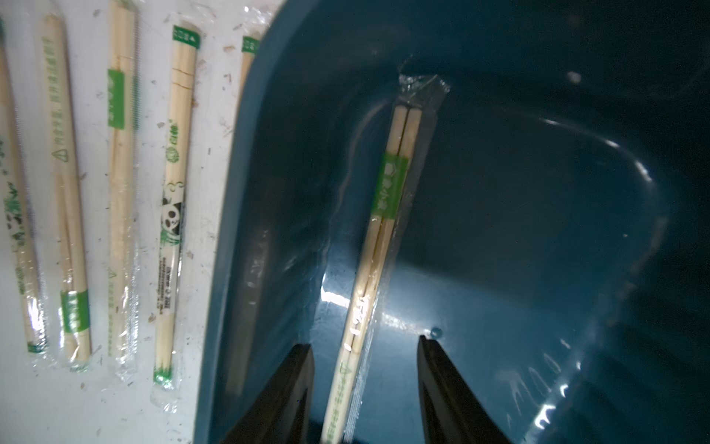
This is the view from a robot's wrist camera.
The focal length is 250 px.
If I'm looking through this camera, how far away is the surface at (80, 192) in inches? No need to be exact. Return JSON. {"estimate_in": 6}
If I'm looking through this camera, how far away is the surface at (558, 149) in inches? No need to be exact. Return JSON. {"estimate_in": 4}
What depth would a depth sensor at the camera report for the surface at (423, 354) in inches? No need to be exact. Return JSON. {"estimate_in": 3}
How far back from the lens is the surface at (207, 158) in inches? No need to be exact. Return JSON. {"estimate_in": 5}
Camera-to-surface at (611, 159) range in inches? No need to be exact. Return JSON. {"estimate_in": 4}
